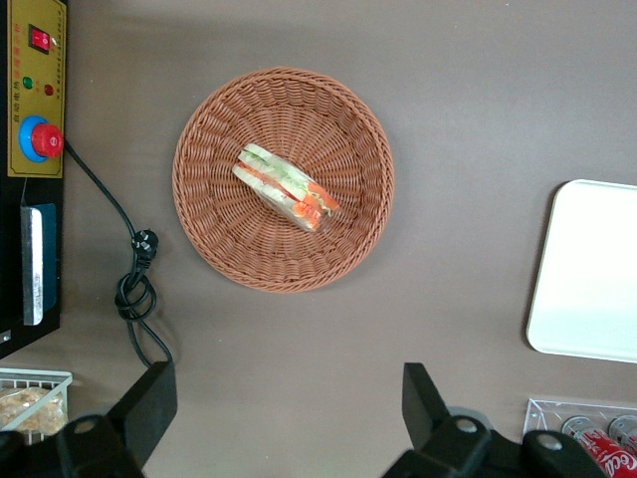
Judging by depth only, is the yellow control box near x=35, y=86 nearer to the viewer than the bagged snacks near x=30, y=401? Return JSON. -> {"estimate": true}
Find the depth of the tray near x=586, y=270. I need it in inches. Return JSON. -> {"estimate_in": 22.7}
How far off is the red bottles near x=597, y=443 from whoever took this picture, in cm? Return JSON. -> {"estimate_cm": 56.5}
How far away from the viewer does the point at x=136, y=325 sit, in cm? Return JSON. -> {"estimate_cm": 60.0}
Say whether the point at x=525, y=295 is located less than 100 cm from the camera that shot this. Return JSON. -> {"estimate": true}
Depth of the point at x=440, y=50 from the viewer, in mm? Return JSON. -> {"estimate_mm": 535}
